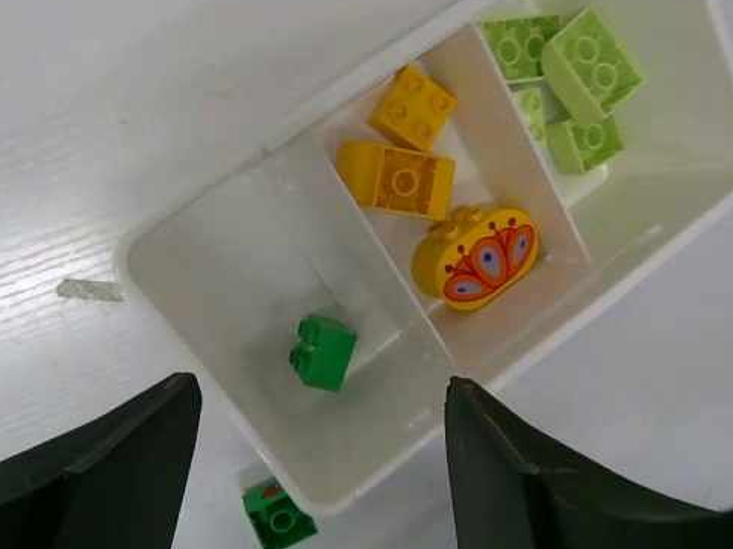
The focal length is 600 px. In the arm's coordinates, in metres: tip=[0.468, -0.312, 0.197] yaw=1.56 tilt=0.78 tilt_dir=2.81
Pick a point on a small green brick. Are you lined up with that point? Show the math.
Small green brick: at (280, 525)
Spot straight below the gripper: (228, 306)
Error right in the image ≈ 0.024 m
Error up in the image ≈ -0.122 m
Image right, in the arm's axes = (cos(yaw), sin(yaw)) = (cos(1.56), sin(1.56)) = (0.011, 1.000)
Image up, in the arm's axes = (-sin(yaw), cos(yaw)) = (-1.000, 0.011)
Move = error right · image right + error up · image up = 0.024 · (0.011, 1.000) + (-0.122) · (-1.000, 0.011) = (0.122, 0.023) m
New position = tip + move = (0.468, -0.312) + (0.122, 0.023) = (0.590, -0.289) m
Length of the move = √(0.122² + 0.023²) = 0.124 m
Lined up (within 0.02 m)? 0.124 ≥ 0.02, so no
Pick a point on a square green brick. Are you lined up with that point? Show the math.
Square green brick: at (589, 71)
Spot straight below the gripper: (228, 306)
Error right in the image ≈ 0.176 m
Error up in the image ≈ 0.120 m
Image right, in the arm's axes = (cos(yaw), sin(yaw)) = (cos(1.56), sin(1.56)) = (0.011, 1.000)
Image up, in the arm's axes = (-sin(yaw), cos(yaw)) = (-1.000, 0.011)
Move = error right · image right + error up · image up = 0.176 · (0.011, 1.000) + 0.120 · (-1.000, 0.011) = (-0.118, 0.177) m
New position = tip + move = (0.468, -0.312) + (-0.118, 0.177) = (0.350, -0.135) m
Length of the move = √((-0.118)² + 0.177²) = 0.213 m
Lined up (within 0.02 m)? 0.213 ≥ 0.02, so no
